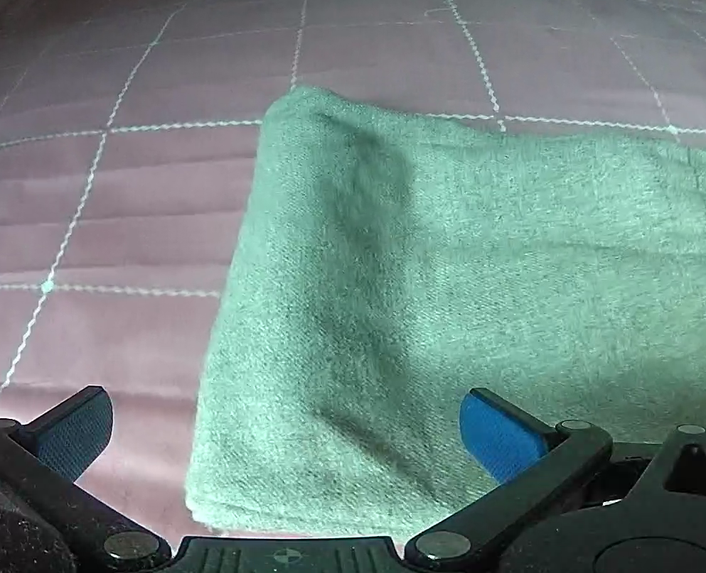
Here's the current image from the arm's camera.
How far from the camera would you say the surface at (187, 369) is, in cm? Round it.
That's 27cm.
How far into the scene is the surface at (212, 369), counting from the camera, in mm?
The camera is 219mm from the surface at (212, 369).
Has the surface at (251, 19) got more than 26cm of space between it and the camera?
yes
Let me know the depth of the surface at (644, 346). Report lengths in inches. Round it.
8in, roughly.
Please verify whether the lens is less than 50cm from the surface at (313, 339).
yes
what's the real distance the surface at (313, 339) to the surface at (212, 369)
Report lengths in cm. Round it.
Around 5cm, point to point.
